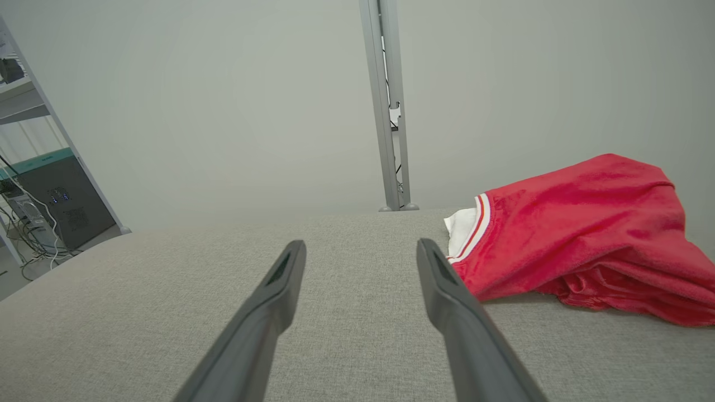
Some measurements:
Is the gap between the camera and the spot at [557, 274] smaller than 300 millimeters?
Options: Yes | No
Yes
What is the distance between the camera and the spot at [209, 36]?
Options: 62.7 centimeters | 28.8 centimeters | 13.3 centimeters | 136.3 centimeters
62.7 centimeters
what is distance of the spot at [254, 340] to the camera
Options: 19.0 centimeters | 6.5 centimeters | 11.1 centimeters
6.5 centimeters
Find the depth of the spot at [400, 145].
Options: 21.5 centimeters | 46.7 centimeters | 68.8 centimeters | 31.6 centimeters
68.8 centimeters
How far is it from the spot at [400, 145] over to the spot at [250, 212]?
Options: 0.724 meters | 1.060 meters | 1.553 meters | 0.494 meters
0.494 meters
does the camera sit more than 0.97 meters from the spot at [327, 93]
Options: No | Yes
No
